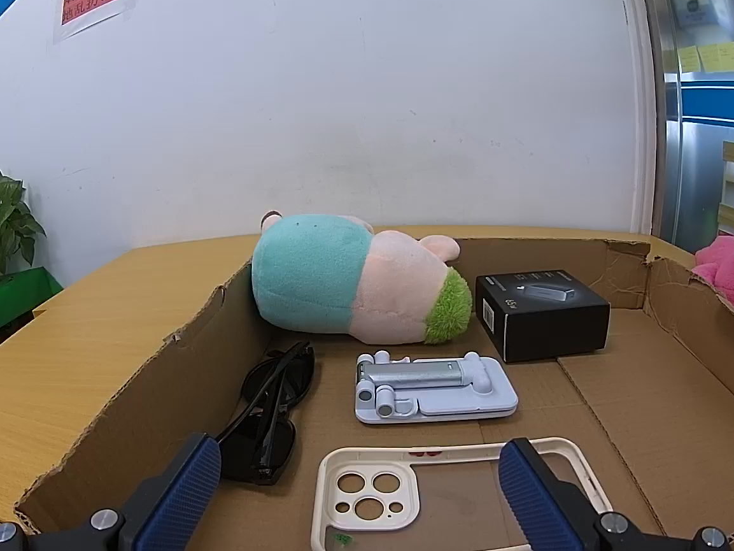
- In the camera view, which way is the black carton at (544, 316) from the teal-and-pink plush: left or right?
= right
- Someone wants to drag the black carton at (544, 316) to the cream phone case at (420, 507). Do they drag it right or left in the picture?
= left
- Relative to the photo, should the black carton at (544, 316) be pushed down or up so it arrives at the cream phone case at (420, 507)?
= down
